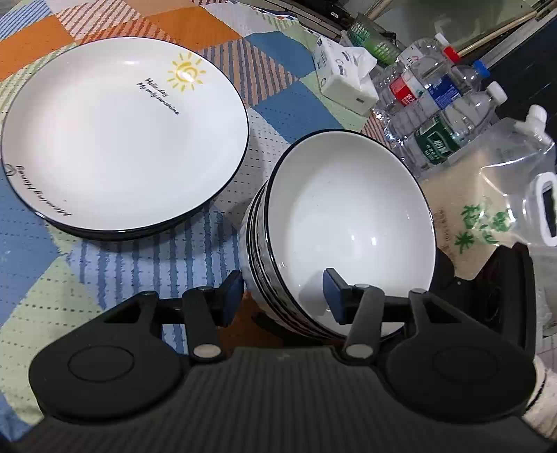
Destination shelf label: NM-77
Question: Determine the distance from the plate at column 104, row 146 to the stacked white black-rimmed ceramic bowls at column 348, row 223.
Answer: 197 millimeters

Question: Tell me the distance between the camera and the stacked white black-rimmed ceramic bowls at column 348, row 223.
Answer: 188 millimeters

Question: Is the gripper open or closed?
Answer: The gripper is open, with its fingers spread apart.

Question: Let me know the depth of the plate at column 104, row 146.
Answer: 162 millimeters

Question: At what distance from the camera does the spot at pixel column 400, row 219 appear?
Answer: 174 millimeters

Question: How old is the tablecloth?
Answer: Can't tell from the photo

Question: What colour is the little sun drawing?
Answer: Yellow

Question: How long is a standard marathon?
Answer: A standard marathon is about 42.2 kilometres long.

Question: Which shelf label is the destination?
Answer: NM-77

